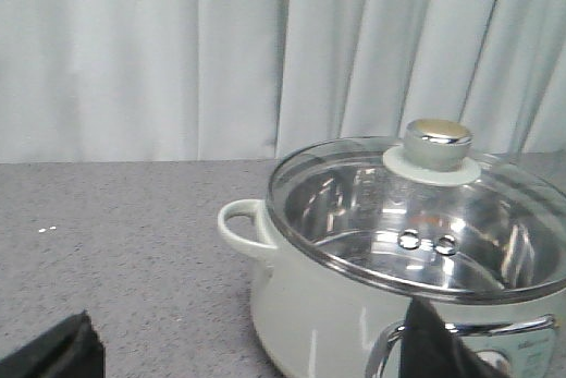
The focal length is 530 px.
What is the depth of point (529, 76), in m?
0.806
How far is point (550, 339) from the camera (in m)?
0.334
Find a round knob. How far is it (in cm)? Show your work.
Location: (435, 144)
Edge pixels: (404, 137), (468, 151)
Apparent size = sqrt((468 - 404)**2 + (151 - 137)**2) = 66 px
Physical size ~ 4.3 cm
Depth = focal length * physical size / apparent size = 530 * 4.3 / 66 = 34.5 cm
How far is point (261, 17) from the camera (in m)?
0.682
